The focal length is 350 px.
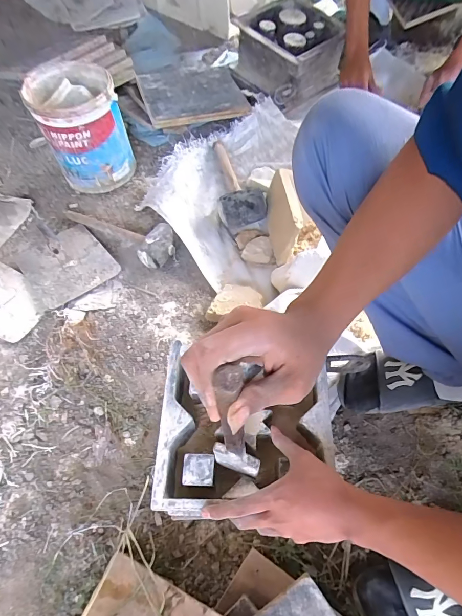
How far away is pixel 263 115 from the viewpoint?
102.1 centimetres

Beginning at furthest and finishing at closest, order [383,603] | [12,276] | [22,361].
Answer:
1. [12,276]
2. [22,361]
3. [383,603]

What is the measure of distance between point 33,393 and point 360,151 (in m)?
0.624

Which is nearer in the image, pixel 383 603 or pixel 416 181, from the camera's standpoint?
pixel 416 181

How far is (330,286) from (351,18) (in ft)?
3.702

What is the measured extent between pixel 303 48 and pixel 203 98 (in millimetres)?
304

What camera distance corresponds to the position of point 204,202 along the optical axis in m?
0.875

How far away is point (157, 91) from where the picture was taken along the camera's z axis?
99.9cm

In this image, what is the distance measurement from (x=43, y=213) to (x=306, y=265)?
24.88 inches

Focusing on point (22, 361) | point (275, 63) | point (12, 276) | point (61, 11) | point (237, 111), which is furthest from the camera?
point (61, 11)

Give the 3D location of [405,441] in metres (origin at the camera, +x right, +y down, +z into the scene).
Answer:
(0.295, 0.228, 0.555)

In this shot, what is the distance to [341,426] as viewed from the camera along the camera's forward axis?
57.9cm

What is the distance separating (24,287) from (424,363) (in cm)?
76.4

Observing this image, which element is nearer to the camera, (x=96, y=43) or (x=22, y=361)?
(x=22, y=361)

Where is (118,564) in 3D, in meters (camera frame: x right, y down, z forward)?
(-0.158, 0.362, 0.451)

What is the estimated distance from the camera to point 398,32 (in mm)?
1281

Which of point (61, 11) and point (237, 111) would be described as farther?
point (61, 11)

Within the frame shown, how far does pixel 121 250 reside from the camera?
0.823 m

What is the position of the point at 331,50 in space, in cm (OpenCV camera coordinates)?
(28.4, -69.3, 109.8)

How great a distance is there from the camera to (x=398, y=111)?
0.417 meters

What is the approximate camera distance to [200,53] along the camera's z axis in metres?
1.220

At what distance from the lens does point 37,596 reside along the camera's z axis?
454 mm

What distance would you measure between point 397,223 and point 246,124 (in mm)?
796
